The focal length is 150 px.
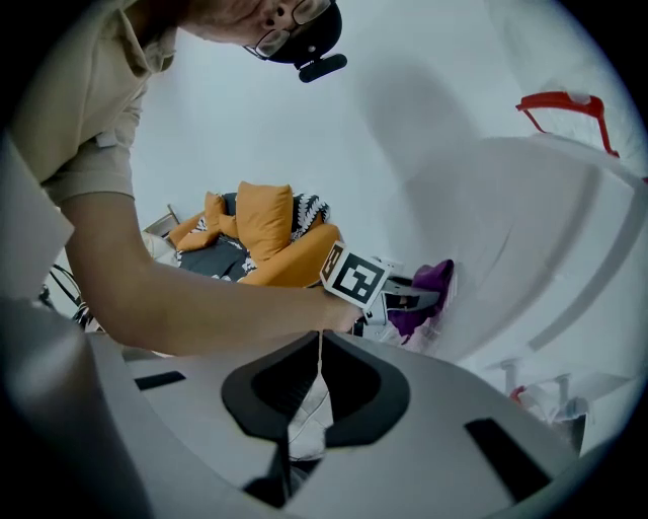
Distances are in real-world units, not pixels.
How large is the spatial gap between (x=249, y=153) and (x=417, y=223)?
80.9 cm

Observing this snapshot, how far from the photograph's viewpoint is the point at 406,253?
444 mm

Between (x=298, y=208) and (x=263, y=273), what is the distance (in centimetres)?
25.7

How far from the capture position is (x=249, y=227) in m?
0.564

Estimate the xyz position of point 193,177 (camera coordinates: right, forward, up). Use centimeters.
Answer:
(-129.2, 112.9, 77.6)

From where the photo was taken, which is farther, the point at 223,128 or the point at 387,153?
the point at 223,128

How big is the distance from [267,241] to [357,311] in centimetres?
40.7

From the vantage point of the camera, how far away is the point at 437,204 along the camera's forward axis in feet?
1.060

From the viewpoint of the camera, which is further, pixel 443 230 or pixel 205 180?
pixel 205 180

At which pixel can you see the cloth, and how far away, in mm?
[433,285], 218 mm

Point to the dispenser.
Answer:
(527, 233)

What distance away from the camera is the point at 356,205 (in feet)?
1.518

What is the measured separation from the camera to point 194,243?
2.733ft

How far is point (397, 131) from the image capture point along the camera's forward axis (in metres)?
0.284

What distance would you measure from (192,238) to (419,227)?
1260mm

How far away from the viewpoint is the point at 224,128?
64.9 centimetres

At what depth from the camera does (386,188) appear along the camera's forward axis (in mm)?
383

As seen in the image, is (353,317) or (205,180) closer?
(353,317)

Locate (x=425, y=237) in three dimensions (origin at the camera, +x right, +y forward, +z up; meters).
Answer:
(0.286, 0.385, 0.053)
